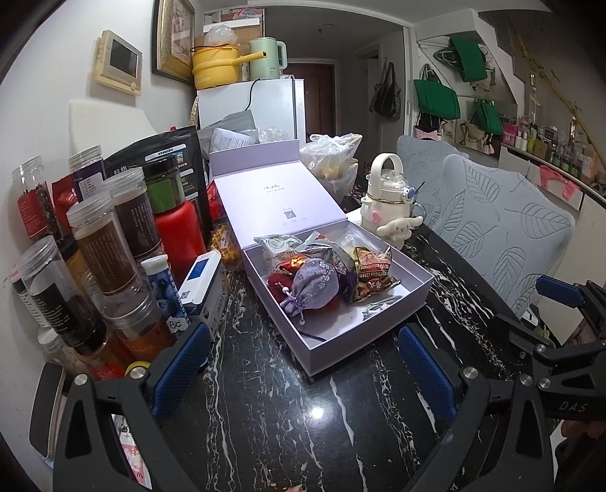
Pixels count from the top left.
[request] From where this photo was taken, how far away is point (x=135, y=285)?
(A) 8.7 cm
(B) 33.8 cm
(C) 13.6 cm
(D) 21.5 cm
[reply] (D) 21.5 cm
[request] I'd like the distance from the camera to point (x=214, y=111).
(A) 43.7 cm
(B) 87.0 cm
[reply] (B) 87.0 cm
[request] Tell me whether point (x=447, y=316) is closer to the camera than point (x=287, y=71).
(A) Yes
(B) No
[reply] (A) Yes
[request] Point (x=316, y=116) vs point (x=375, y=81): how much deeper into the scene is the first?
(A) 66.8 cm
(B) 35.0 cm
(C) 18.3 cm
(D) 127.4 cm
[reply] (D) 127.4 cm
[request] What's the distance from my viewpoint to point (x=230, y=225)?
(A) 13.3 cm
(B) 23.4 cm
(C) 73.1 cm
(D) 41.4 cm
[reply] (D) 41.4 cm
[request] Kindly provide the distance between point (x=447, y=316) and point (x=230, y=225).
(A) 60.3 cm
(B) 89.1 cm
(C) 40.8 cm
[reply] (C) 40.8 cm
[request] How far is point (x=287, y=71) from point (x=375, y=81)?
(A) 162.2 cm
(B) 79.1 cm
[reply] (A) 162.2 cm
